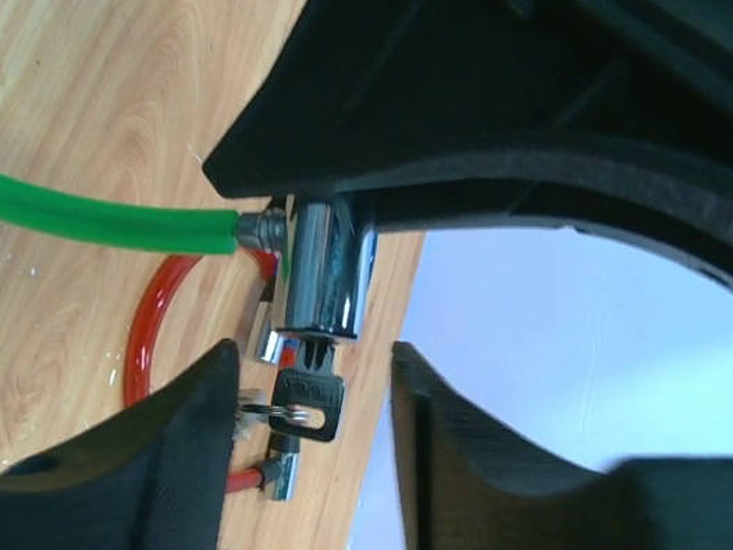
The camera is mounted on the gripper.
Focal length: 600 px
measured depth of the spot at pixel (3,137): 229 mm.
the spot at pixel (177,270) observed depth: 331 mm.
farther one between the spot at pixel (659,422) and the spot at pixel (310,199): The spot at pixel (659,422).
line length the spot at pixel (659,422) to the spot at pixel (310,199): 672 mm.
